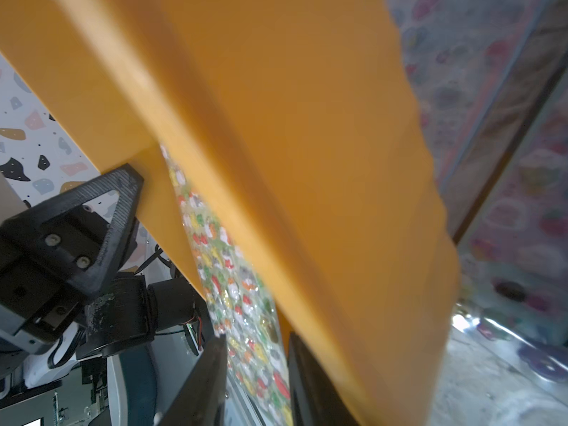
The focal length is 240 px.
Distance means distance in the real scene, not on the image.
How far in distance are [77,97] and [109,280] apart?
105 millimetres

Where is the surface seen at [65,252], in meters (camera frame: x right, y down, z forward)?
(-0.131, 0.022, 0.129)

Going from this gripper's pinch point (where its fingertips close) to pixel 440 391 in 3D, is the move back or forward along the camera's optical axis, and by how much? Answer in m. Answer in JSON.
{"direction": "forward", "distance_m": 0.045}

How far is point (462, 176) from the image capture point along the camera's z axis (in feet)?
0.421

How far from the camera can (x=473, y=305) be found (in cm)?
12.8

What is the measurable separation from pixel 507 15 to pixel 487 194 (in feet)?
0.239

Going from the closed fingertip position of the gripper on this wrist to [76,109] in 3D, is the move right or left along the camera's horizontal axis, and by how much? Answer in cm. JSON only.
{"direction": "left", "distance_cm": 10.7}

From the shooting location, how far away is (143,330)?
0.890 feet

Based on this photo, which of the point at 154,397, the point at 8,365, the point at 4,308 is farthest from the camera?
the point at 154,397

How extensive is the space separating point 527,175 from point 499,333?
0.220 ft

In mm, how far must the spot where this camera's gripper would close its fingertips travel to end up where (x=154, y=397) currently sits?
650

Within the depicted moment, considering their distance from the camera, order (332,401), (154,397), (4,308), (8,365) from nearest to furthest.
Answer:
(332,401) → (4,308) → (8,365) → (154,397)

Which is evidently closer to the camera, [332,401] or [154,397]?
[332,401]

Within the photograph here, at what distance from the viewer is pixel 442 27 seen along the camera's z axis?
13.1 centimetres

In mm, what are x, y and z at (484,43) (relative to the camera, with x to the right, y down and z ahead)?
(91, -73, 121)

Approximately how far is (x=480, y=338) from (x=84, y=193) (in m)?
0.222

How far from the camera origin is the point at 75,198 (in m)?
0.127

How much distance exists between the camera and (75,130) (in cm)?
12.4

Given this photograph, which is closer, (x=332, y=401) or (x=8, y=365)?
(x=332, y=401)

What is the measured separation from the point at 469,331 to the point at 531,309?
0.026 m

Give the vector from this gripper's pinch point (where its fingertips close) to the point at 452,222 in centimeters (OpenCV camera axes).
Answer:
(9.5, -4.6, 3.8)

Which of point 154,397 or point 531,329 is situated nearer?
point 531,329

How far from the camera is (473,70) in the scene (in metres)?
0.124

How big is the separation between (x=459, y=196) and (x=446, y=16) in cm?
8.5

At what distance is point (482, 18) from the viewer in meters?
0.121

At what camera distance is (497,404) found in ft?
0.405

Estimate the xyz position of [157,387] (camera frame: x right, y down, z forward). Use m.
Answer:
(-0.314, 0.401, 0.557)
